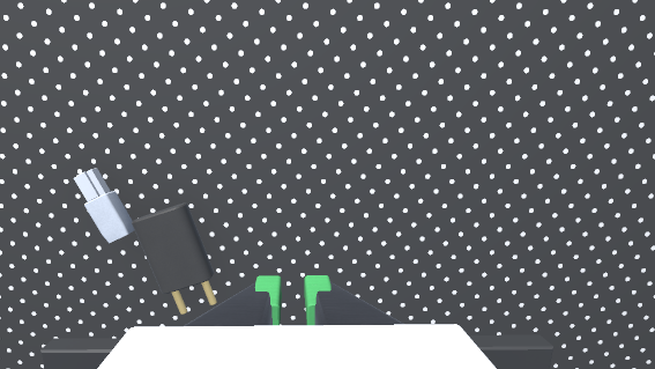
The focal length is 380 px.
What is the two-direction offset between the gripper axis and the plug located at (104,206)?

0.103 m left, 0.017 m up

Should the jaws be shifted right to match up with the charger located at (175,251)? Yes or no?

no

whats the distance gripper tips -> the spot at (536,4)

0.196 m

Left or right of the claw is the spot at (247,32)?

left

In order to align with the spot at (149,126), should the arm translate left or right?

left

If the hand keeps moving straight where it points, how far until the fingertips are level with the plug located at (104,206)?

0.069 m

